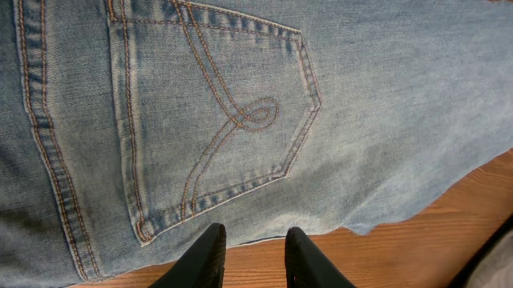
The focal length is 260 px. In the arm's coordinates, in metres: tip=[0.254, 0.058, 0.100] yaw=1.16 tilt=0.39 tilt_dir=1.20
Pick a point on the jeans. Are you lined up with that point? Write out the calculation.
Jeans: at (264, 116)
Spot straight below the gripper: (197, 128)
Error right in the picture ≈ 0.054 m
Error up in the picture ≈ 0.003 m
Picture right, in the arm's axes = (cos(yaw), sin(yaw)) = (cos(1.16), sin(1.16)) = (0.399, 0.917)
Picture up, in the arm's axes = (-sin(yaw), cos(yaw)) = (-0.917, 0.399)
Move = error right × picture right + error up × picture up = 0.054 × (0.399, 0.917) + 0.003 × (-0.917, 0.399) = (0.019, 0.051) m
New position = tip + move = (0.254, 0.058) + (0.019, 0.051) = (0.273, 0.109) m
Length of the move = √(0.019² + 0.051²) = 0.054 m
Lined up (within 0.02 m)? 0.054 ≥ 0.02, so no
